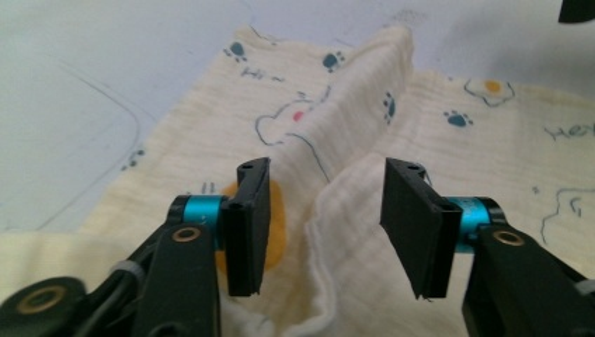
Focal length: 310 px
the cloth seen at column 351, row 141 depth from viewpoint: 14.3 cm.
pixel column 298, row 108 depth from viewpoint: 18.1 cm.
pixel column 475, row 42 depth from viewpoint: 22.7 cm.
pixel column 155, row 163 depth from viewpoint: 15.5 cm.
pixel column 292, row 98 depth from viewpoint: 18.5 cm.
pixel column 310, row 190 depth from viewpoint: 11.1 cm.
